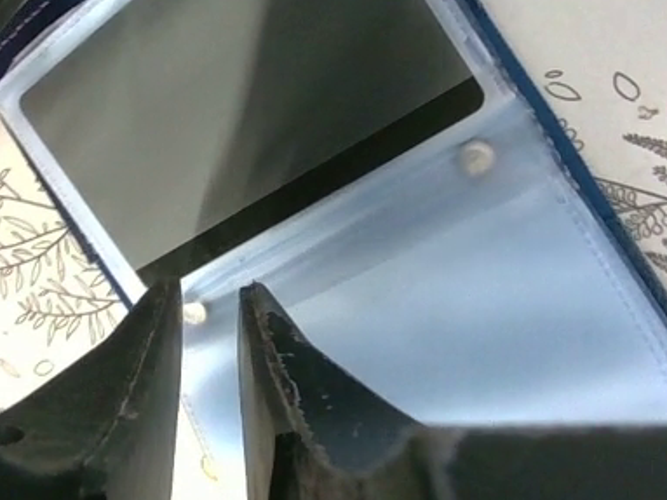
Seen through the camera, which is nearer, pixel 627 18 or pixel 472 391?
pixel 627 18

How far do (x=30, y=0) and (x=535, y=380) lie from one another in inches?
5.34

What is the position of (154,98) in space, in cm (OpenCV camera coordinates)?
(-3.9, -3.3, 15.8)

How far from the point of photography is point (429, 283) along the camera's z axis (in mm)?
159

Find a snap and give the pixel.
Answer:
(195, 314)

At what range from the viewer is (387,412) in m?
0.088

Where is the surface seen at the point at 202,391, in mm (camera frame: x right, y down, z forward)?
(-32, 34, 184)

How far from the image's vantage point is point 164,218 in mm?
167

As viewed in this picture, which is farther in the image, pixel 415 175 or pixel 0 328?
pixel 0 328

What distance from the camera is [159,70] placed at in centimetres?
15.5

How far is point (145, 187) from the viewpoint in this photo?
16.6 cm

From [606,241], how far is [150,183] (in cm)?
9.3

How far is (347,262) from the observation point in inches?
6.35

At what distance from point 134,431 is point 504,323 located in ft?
0.322

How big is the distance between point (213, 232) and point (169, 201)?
0.012m

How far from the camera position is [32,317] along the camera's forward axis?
19.3 cm

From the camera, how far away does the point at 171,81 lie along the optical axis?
15.5 centimetres

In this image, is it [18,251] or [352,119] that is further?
[18,251]
